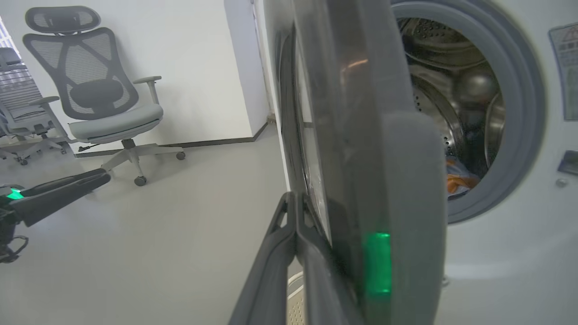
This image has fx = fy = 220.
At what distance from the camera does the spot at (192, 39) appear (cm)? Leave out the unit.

141.4

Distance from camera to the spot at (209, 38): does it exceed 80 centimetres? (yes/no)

yes

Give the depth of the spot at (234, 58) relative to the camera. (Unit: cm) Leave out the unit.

145.1

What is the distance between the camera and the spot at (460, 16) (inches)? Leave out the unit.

8.2

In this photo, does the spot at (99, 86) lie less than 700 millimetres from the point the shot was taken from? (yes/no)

no

